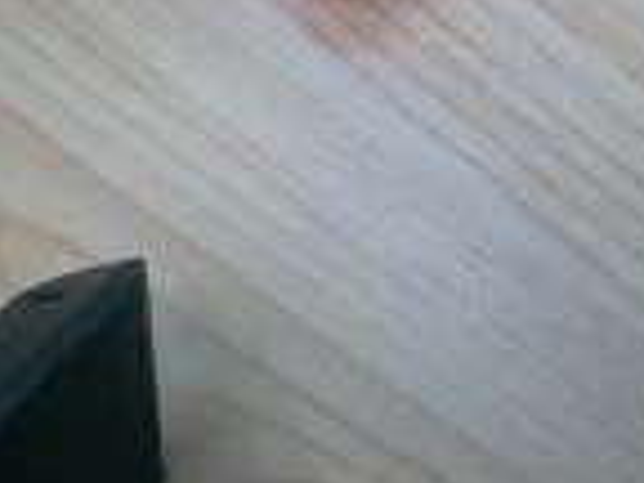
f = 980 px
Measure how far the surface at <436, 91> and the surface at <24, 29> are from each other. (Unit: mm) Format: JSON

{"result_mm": 56}

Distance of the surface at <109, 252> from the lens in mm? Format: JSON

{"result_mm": 118}

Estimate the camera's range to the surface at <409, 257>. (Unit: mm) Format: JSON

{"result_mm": 113}

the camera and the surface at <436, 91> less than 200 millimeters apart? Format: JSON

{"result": true}

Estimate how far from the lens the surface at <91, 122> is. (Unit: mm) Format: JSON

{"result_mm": 128}

